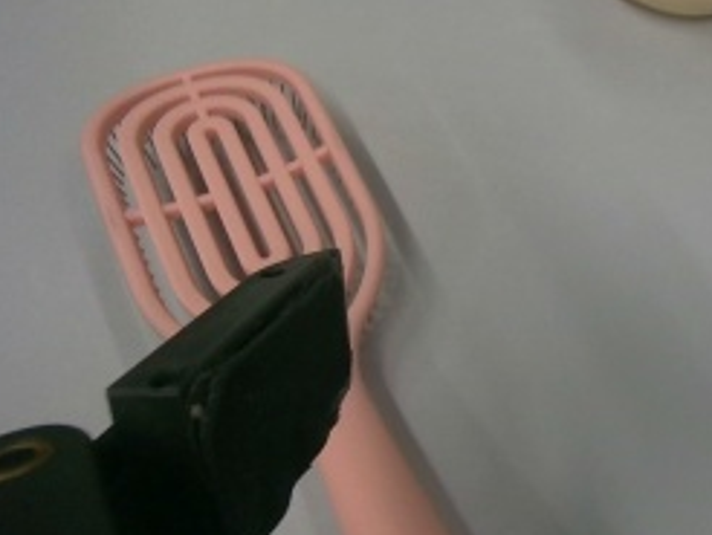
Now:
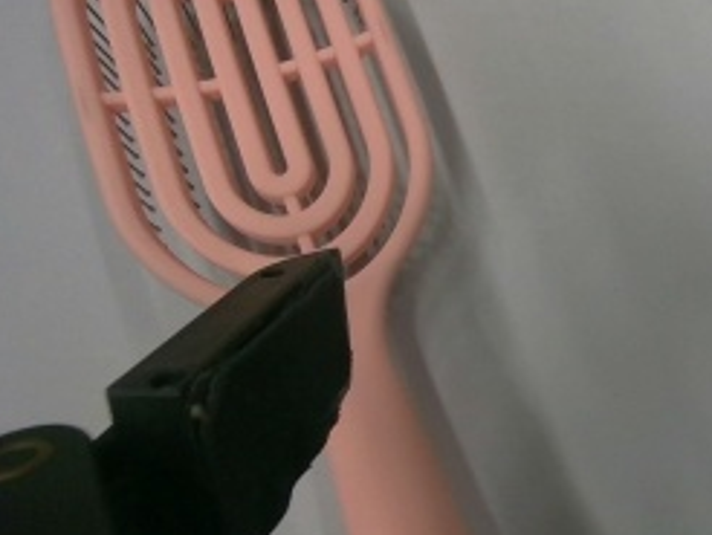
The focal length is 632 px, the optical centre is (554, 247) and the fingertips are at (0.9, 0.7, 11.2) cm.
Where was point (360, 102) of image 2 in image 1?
[323, 197]
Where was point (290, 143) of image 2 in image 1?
[271, 233]
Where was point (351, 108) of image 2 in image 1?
[316, 203]
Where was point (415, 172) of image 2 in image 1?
[371, 246]
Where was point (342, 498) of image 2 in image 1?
[339, 512]
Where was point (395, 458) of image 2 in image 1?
[380, 473]
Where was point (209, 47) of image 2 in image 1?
[203, 171]
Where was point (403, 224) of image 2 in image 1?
[366, 284]
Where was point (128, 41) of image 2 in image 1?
[141, 174]
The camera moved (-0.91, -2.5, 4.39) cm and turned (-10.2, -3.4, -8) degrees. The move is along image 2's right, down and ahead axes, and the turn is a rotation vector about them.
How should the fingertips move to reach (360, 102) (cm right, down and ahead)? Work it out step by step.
Same point in image 1: (323, 197)
Lens distortion: small
Without the rotation = (323, 197) rotated by (10.2, 3.4, 8) degrees = (375, 53)
Shift in y = 53 - 102 = -49 px
Pixels from centre = 53 - 247 = -194 px
Depth = (focal length * move down - pixels from centre * move ahead) / shift = (632 * (-2.5) - (-194) * 4.39) / (-49) = (-1580 - (-851.66)) / (-49) = -728.34 / (-49) = 14.9 cm
Right of the camera = (x - centre x) * depth / focal length = (360 - 554) * 14.9 / 632 = -4.6 cm
Down from the camera = (y - centre y) * depth / focal length = (102 - 247) * 14.9 / 632 = -3.4 cm
Offset = (right, down, depth) - fingertips = (-4.6, -3.4, 14.9) - (0.9, 0.7, 11.2) = (-5.5, -4.1, 3.7) cm
Would closing now pinch that exact spot? no
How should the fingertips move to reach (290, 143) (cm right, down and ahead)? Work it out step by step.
Same point in image 1: (271, 233)
Lens distortion: small
Without the rotation = (271, 233) rotated by (10.2, 3.4, 8) degrees = (321, 84)
Shift in y = 84 - 143 = -59 px
Pixels from centre = 84 - 247 = -163 px
Depth = (focal length * move down - pixels from centre * move ahead) / shift = (632 * (-2.5) - (-163) * 4.39) / (-59) = (-1580 - (-715.57)) / (-59) = -864.43 / (-59) = 14.7 cm
Right of the camera = (x - centre x) * depth / focal length = (290 - 554) * 14.7 / 632 = -6.1 cm
Down from the camera = (y - centre y) * depth / focal length = (143 - 247) * 14.7 / 632 = -2.4 cm
Offset = (right, down, depth) - fingertips = (-6.1, -2.4, 14.7) - (0.9, 0.7, 11.2) = (-7.0, -3.1, 3.5) cm
Would closing now pinch that exact spot? no
